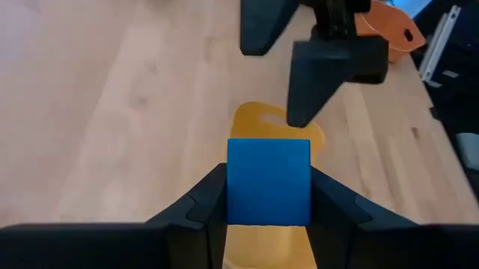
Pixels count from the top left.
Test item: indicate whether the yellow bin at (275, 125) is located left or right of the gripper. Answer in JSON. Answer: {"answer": "right"}
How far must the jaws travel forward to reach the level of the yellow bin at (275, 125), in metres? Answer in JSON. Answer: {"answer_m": 0.161}
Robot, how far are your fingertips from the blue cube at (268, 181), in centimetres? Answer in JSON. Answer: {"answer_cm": 2.7}
